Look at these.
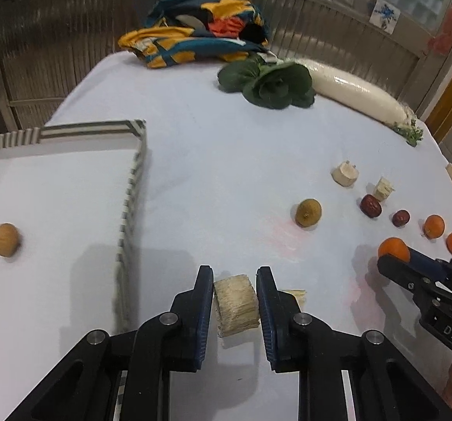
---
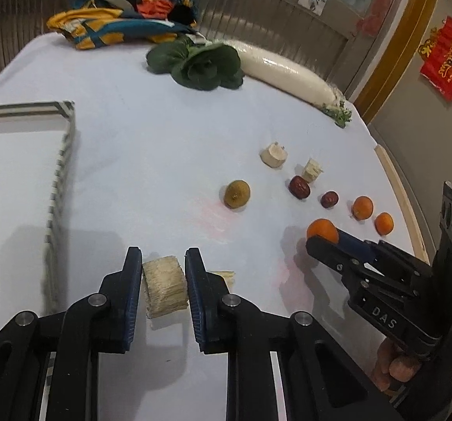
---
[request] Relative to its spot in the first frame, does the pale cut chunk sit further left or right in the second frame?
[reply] left
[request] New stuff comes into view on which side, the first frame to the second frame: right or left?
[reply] right
